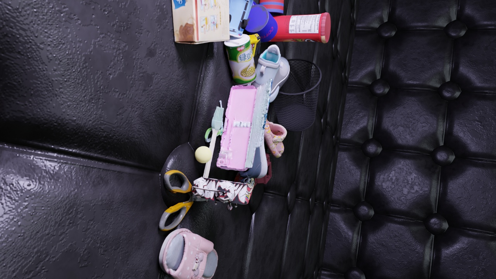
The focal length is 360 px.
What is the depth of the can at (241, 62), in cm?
94.5
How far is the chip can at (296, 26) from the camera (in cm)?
109.0
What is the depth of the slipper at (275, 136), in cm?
122.1
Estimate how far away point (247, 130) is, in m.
0.881
